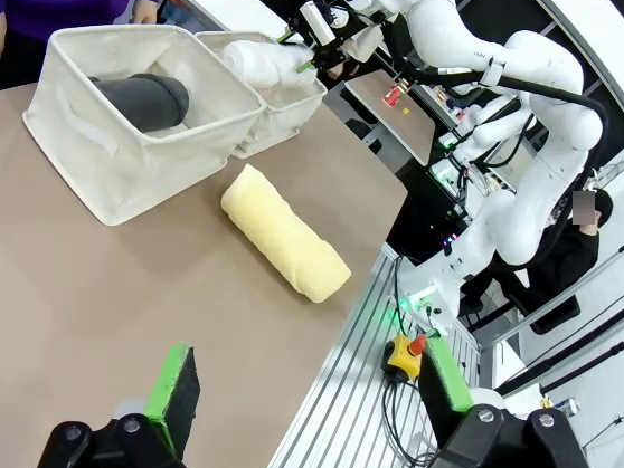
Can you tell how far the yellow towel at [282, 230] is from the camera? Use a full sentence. The distance from the camera to the yellow towel at [282, 230] is 56.1 cm.
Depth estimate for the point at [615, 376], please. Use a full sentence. The z-distance from the camera to the point at [615, 376] is 178.7 cm.
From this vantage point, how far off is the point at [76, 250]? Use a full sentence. In this image, the depth of the point at [76, 250] is roughly 39.2 cm.
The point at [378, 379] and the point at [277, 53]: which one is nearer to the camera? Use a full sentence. When the point at [378, 379] and the point at [277, 53] are compared by distance to the camera, the closer is the point at [277, 53].
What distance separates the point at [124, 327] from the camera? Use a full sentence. The estimated depth of the point at [124, 327] from the camera is 38.1 cm.
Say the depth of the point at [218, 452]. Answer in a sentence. The camera's distance to the point at [218, 452] comes out to 36.3 cm.
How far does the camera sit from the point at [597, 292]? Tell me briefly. The point at [597, 292] sits 252.8 cm from the camera.
